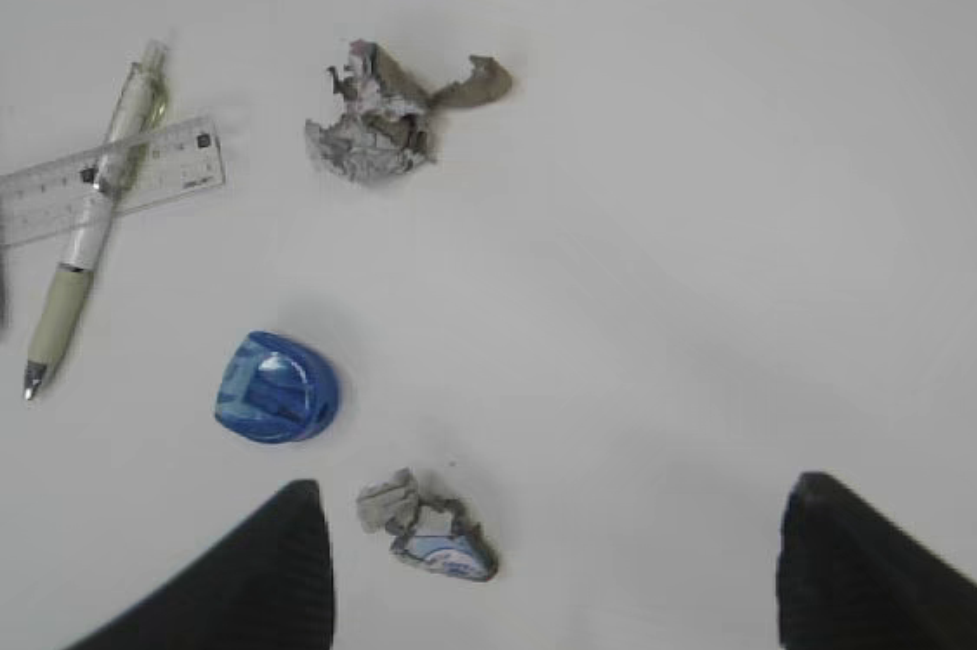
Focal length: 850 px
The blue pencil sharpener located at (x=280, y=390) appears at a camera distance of 30.4cm.
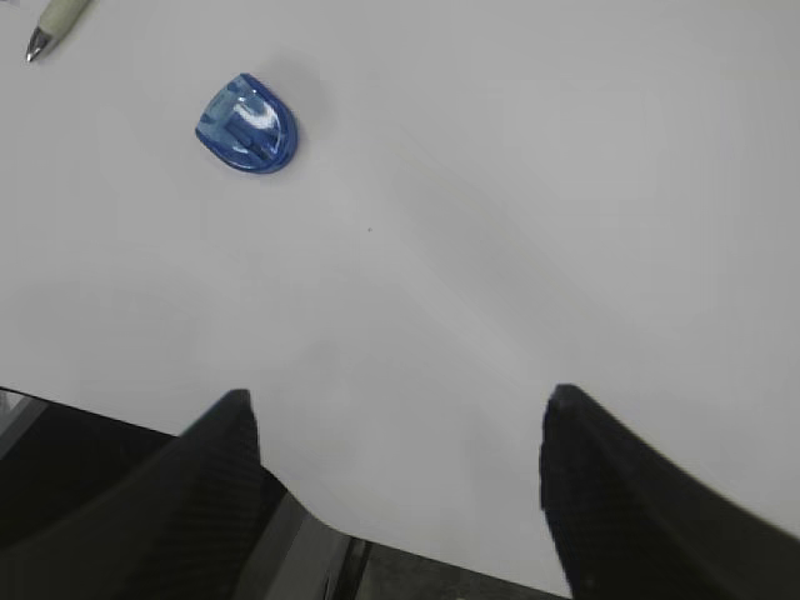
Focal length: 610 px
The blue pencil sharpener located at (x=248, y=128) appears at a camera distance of 26.6cm.
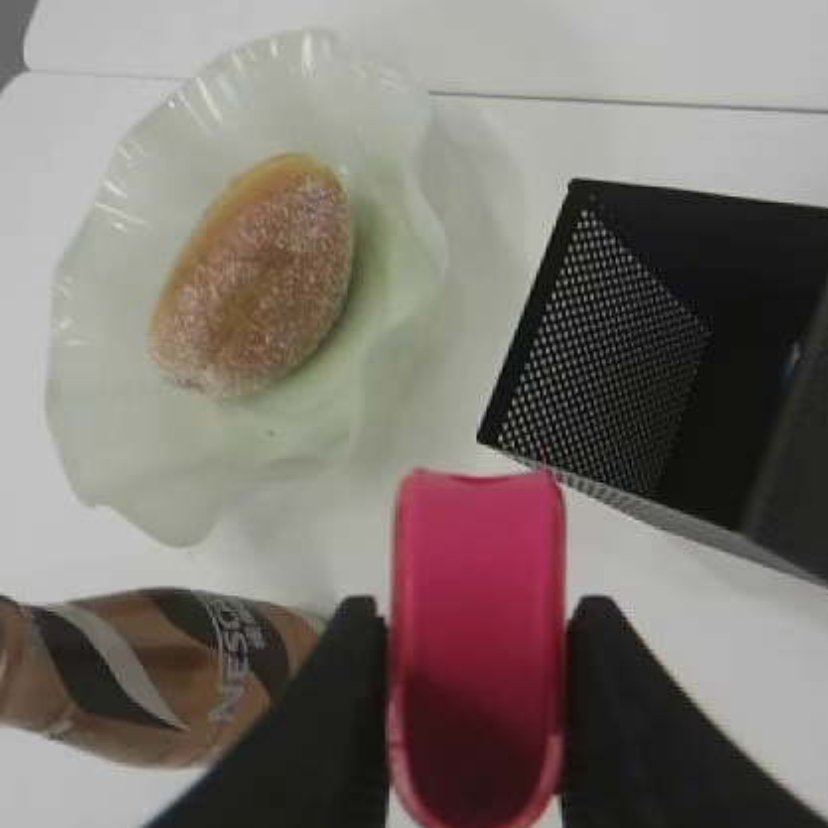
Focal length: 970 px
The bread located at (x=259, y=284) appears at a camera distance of 38.8cm.
